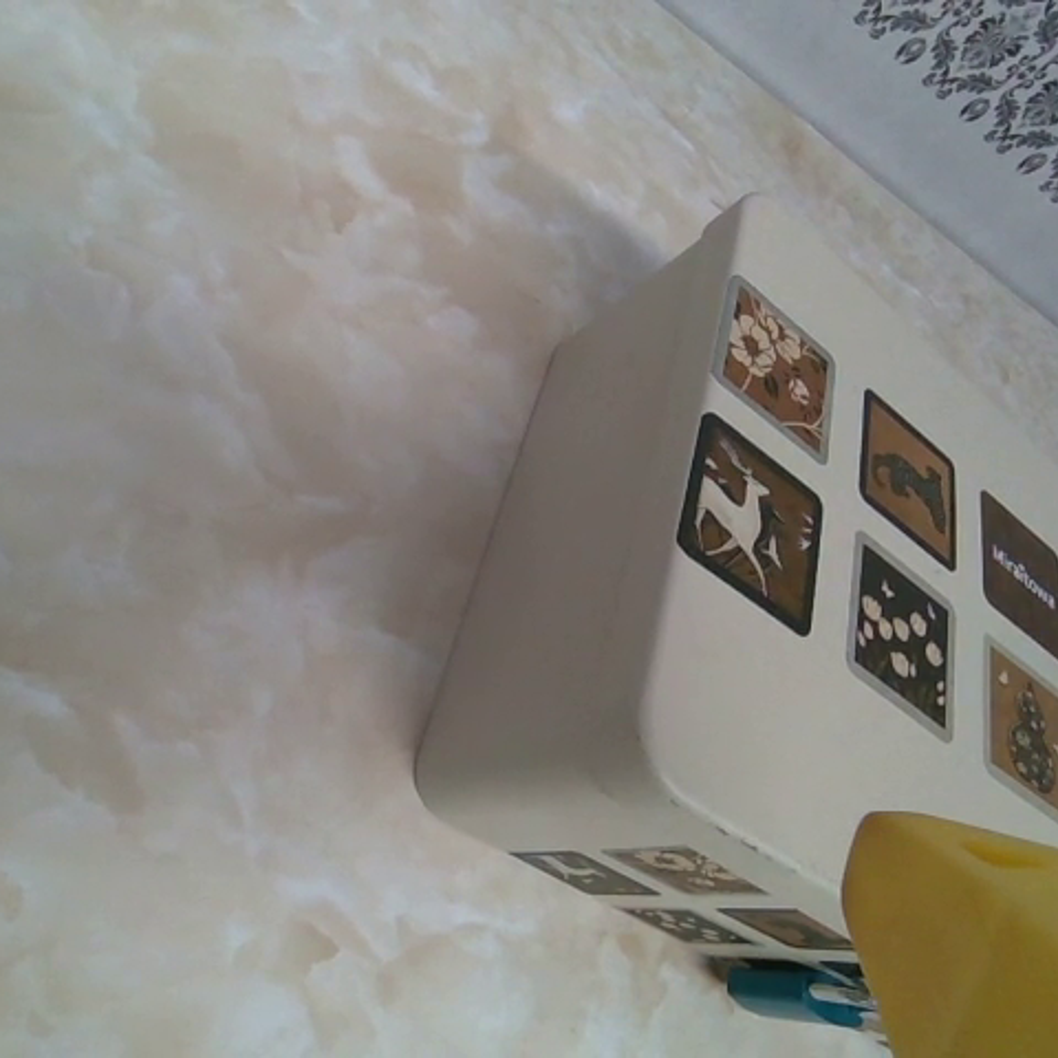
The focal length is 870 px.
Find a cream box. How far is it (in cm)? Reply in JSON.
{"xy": [600, 662], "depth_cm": 17.3}
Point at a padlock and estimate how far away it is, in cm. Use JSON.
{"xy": [799, 992], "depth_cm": 22.3}
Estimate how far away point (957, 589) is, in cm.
22.1
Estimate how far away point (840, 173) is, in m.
0.472
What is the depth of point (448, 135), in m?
0.310
